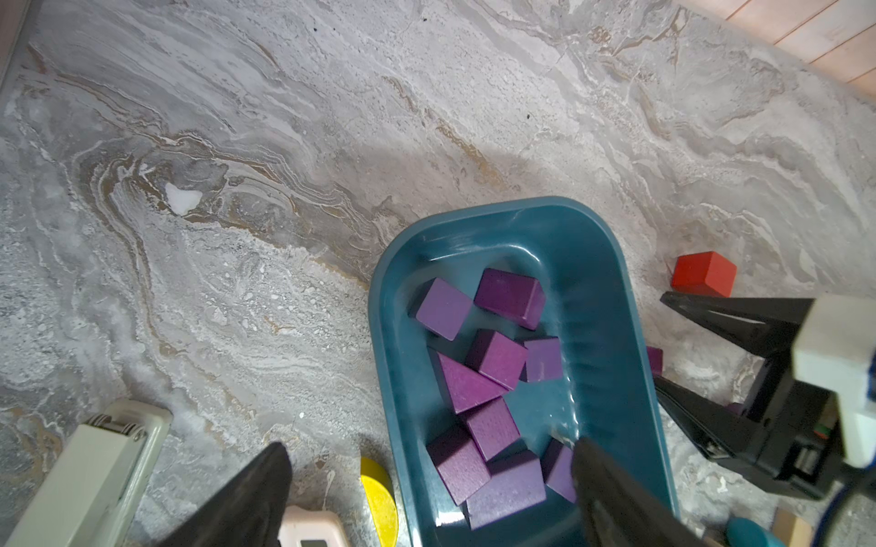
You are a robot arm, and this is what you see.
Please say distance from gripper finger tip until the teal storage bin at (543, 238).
The teal storage bin at (543, 238) is located 18 cm from the end effector's fingertips.
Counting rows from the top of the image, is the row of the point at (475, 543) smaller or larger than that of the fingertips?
The row number is larger for the point at (475, 543).
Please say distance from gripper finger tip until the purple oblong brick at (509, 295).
The purple oblong brick at (509, 295) is located 15 cm from the end effector's fingertips.
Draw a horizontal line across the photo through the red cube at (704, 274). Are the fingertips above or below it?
In the photo, the fingertips are below the red cube at (704, 274).
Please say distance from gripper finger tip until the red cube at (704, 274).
The red cube at (704, 274) is located 29 cm from the end effector's fingertips.
